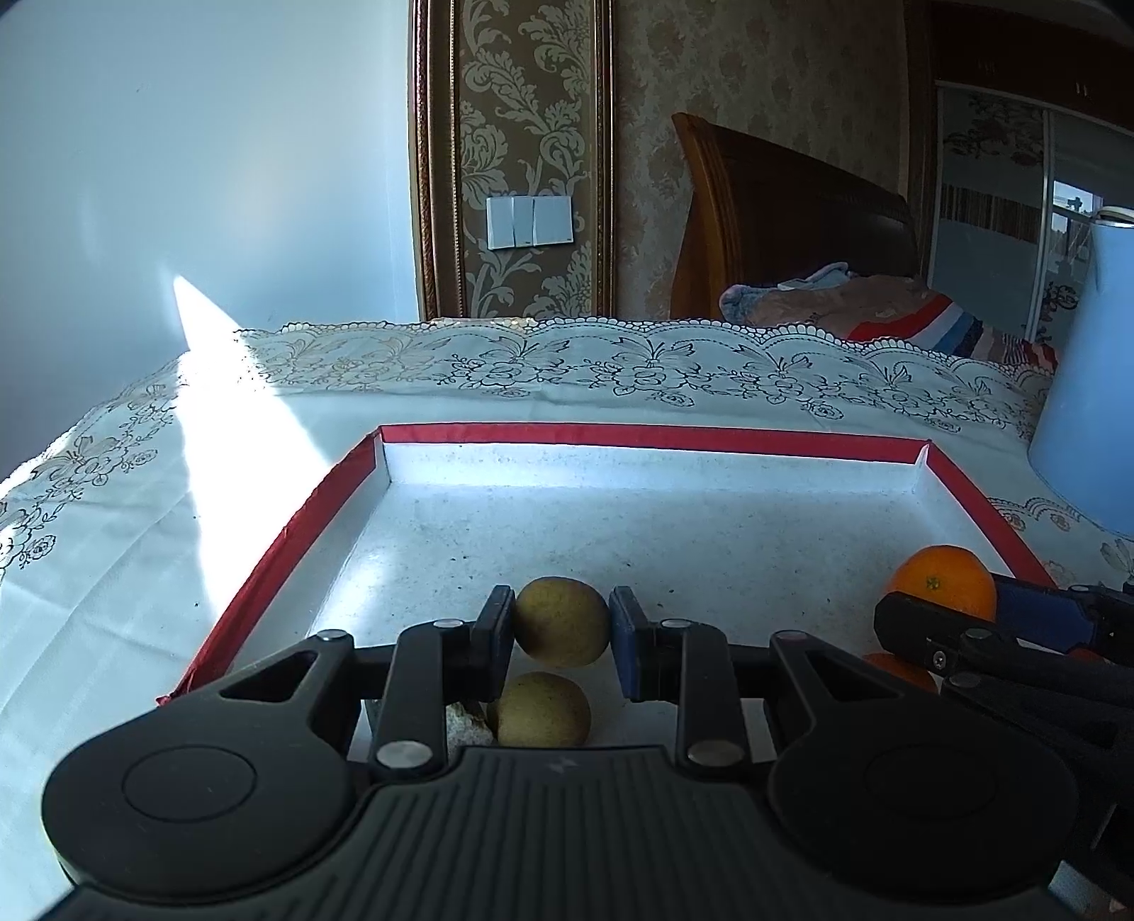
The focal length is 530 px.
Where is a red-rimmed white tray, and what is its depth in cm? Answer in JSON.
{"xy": [753, 532], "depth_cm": 23.9}
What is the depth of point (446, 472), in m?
0.274
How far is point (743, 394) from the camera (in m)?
0.397
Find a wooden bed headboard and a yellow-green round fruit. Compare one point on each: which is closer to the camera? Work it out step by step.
Wooden bed headboard: at (773, 212), depth ~ 114.6 cm
Yellow-green round fruit: at (560, 621), depth ~ 13.7 cm
Depths: 13.7 < 114.6
Closer: yellow-green round fruit
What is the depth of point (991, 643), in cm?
9.0
